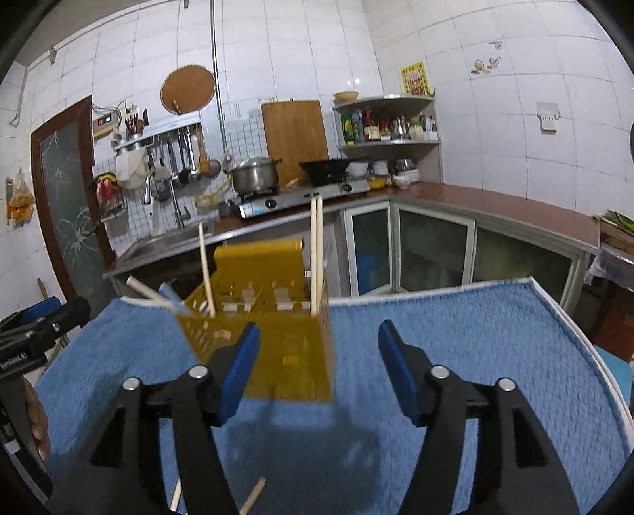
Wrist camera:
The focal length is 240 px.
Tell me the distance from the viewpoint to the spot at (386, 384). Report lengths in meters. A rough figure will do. That's 0.25 meters.
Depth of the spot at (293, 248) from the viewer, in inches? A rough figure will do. 10 inches, roughly.
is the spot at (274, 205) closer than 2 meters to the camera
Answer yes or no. yes
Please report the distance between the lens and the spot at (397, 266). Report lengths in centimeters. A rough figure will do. 142 centimeters from the camera.
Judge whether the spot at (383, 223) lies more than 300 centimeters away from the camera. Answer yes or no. no
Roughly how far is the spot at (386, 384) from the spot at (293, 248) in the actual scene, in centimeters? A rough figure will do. About 19 centimeters.
